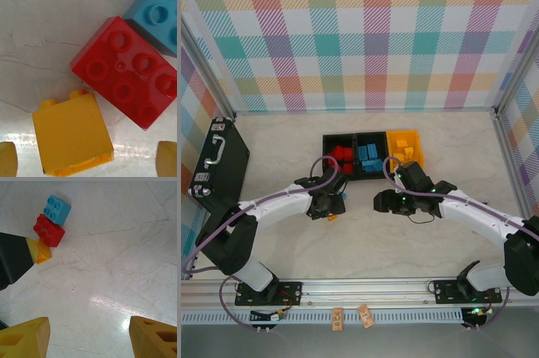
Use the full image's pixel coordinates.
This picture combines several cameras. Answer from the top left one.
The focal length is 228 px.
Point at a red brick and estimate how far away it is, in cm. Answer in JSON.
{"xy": [129, 72], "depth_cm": 10.3}
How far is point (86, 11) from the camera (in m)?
0.12
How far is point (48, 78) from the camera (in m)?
0.12
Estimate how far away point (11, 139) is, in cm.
12.3
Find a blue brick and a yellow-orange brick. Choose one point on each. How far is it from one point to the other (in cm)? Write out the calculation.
Blue brick: pixel (175, 8), depth ~ 10.0 cm
Yellow-orange brick: pixel (73, 140), depth ~ 10.0 cm
Offset in the image plane ~ 7.4 cm
Depth offset = 10.0 - 10.0 = 0.0 cm
Straight-line distance = sqrt(offset in the image plane**2 + depth offset**2) = sqrt(7.4**2 + 0.0**2) = 7.4 cm
